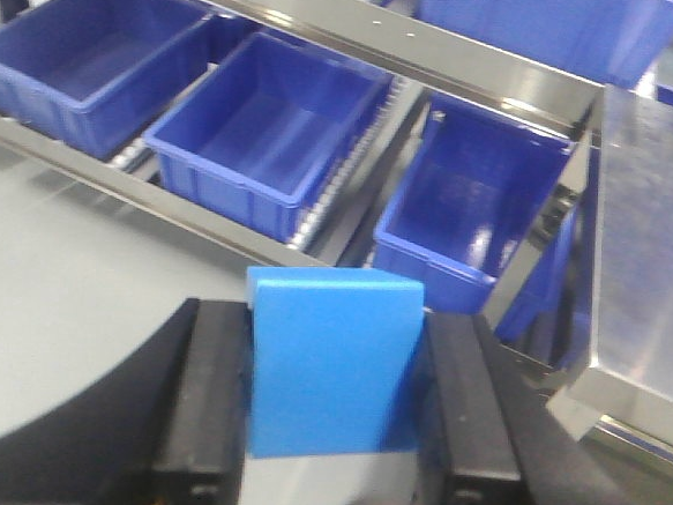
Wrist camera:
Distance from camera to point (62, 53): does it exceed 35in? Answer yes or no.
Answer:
Yes.
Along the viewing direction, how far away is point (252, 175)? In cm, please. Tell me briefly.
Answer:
The camera is separated from point (252, 175) by 127.2cm.
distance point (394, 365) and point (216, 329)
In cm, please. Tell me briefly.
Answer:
A string stretched from point (394, 365) to point (216, 329) would measure 3.6cm.
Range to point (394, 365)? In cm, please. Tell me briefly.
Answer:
The camera sees point (394, 365) at a depth of 11.4cm.
